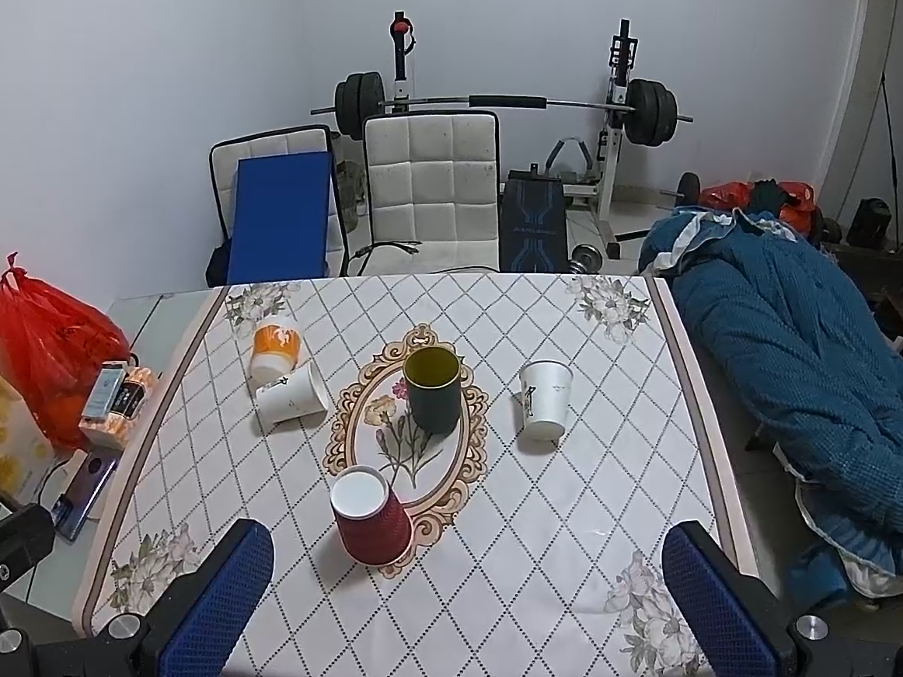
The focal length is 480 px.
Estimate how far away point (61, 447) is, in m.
0.584
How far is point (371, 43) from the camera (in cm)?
180.2
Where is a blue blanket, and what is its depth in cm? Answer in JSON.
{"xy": [828, 404], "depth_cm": 98.6}
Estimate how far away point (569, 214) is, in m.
2.317
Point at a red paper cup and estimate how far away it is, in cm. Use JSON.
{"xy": [371, 517], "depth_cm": 44.1}
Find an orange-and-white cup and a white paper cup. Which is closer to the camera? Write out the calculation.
Orange-and-white cup: at (273, 348), depth ≈ 64.8 cm
White paper cup: at (544, 400), depth ≈ 58.7 cm
Comparison: 58.7 < 64.8
Closer to the camera: white paper cup
